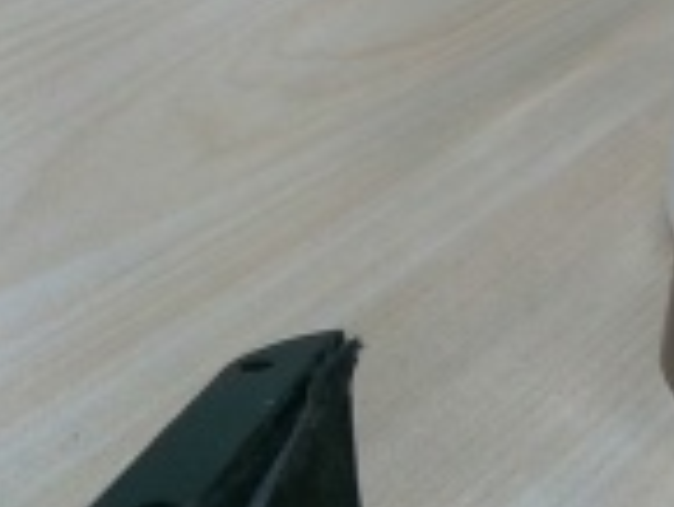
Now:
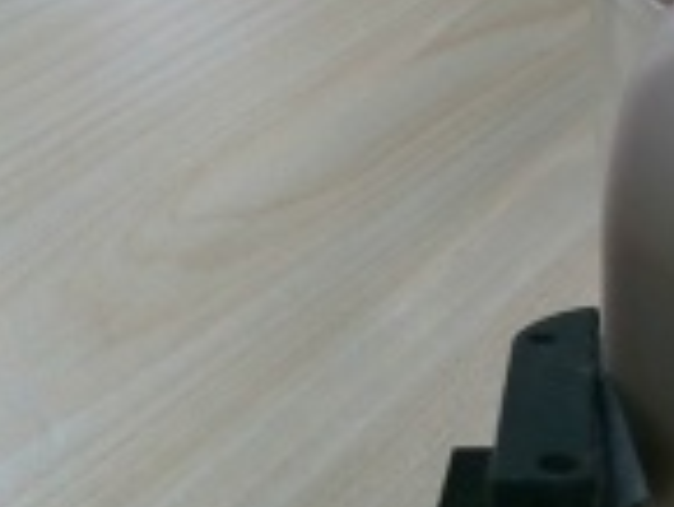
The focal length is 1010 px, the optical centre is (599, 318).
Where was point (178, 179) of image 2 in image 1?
[271, 28]
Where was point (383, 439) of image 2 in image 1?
[459, 256]
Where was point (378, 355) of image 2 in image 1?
[458, 187]
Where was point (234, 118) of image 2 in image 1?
out of view
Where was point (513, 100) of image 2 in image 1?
out of view
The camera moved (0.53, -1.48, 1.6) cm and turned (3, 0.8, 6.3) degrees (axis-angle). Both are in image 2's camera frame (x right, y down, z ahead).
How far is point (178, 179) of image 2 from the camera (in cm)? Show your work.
In image 1: (271, 28)
Lens distortion: small
Corrected for the turn = (271, 28) rotated by (-3, -0.8, -6.3) degrees = (233, 121)
Disparity in y = 121 - 179 = -58 px
Pixels from centre = 121 - 318 = -197 px
Depth = (focal length * move down - pixels from centre * move ahead) / disparity = (1010 * (-1.48) - (-197) * 1.6) / (-58) = (-1494.8 - (-315.2)) / (-58) = -1179.6 / (-58) = 20.3 cm
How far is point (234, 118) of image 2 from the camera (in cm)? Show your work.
In image 1: out of view, so can't triangulate
Depth ≈ 21.9 cm
